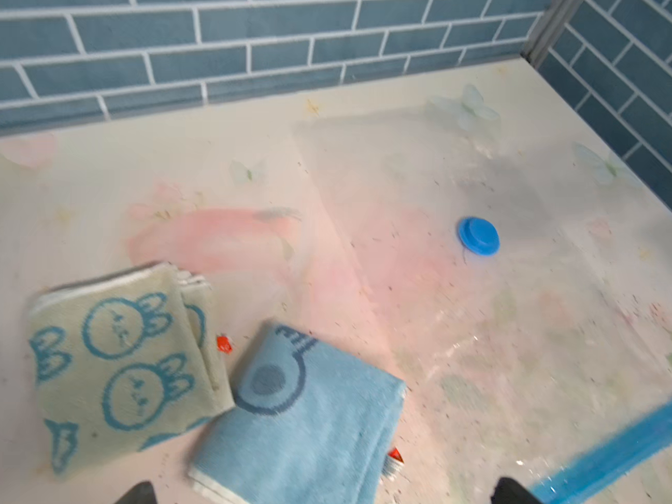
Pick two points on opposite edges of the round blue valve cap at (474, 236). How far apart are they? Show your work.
True size ≈ 4.8 cm
Edges: (459, 236), (498, 236)
Size in the image = 498 − 459 = 39 px
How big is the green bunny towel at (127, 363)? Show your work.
True size ≈ 14.4 cm
Edges: (106, 277), (149, 447)
Size in the image = √((149 − 106)² + (447 − 277)²) = 175 px
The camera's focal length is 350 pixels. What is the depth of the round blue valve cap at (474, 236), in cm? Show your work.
Depth = focal length × true size ÷ size in the image = 350 × 4.8 ÷ 39 = 43.1 cm
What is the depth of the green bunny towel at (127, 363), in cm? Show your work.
Depth = focal length × true size ÷ size in the image = 350 × 14.4 ÷ 175 = 28.8 cm
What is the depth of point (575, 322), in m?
0.402
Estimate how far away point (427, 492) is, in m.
0.294
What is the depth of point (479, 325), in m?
0.375
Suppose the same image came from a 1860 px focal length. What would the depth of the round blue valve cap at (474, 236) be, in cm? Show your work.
Depth = focal length × true size ÷ size in the image = 1860 × 4.8 ÷ 39 = 228.9 cm
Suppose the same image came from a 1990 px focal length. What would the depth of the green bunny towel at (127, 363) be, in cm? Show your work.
Depth = focal length × true size ÷ size in the image = 1990 × 14.4 ÷ 175 = 163.7 cm
